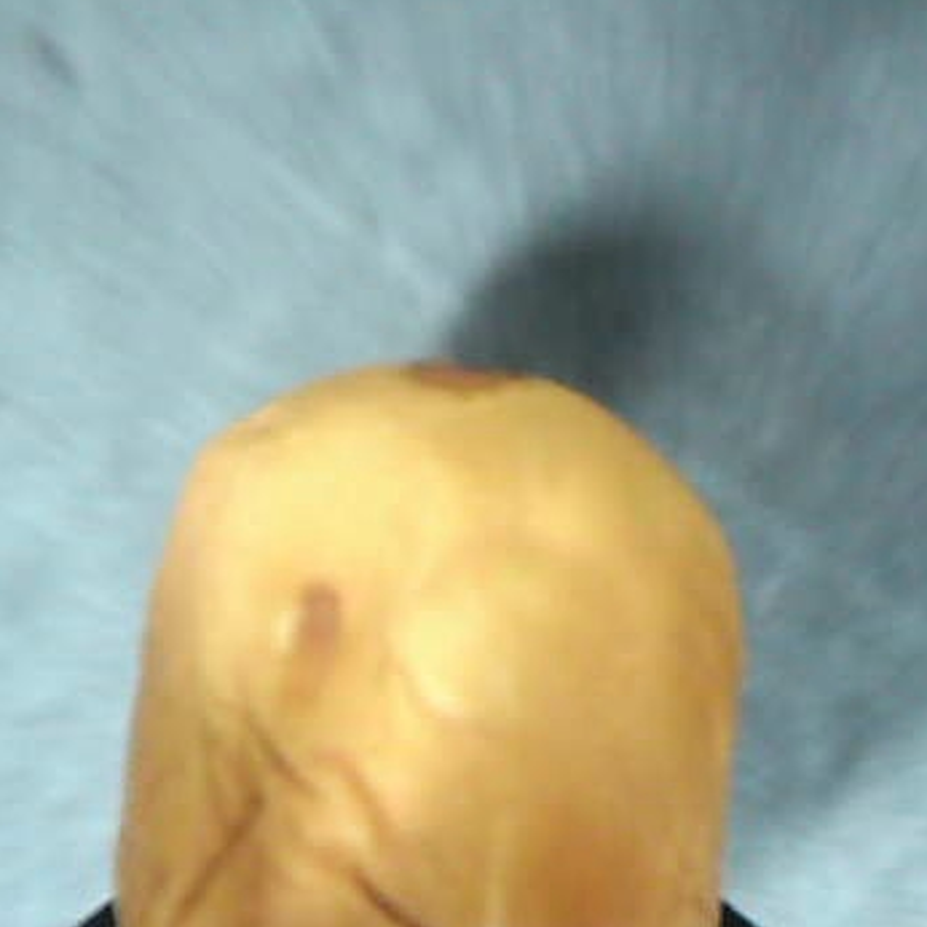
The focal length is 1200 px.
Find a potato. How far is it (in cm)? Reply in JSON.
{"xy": [435, 716], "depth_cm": 7.9}
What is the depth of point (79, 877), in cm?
17.5
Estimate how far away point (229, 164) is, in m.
0.138
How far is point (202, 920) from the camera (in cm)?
8.3
